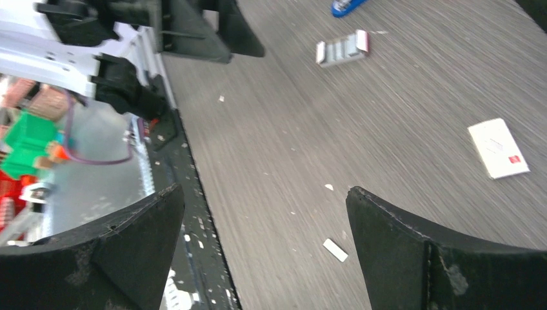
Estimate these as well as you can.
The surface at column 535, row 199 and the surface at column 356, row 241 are 0.25 metres apart.
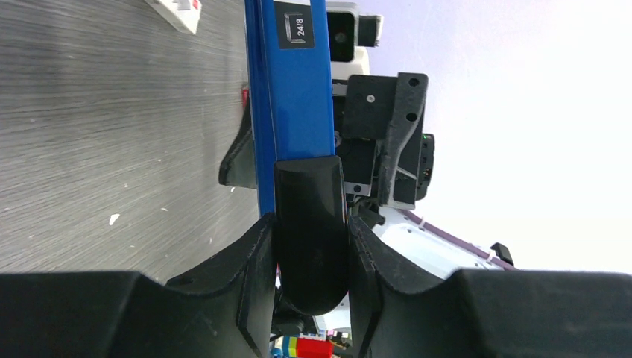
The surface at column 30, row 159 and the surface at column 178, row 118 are 0.14 metres apart.
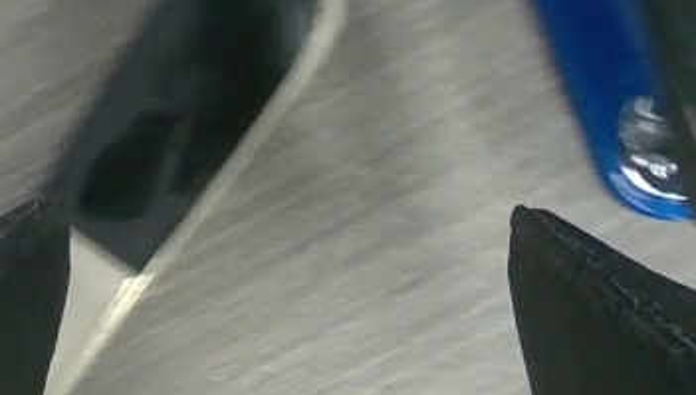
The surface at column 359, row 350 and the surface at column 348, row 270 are 0.02 metres apart.
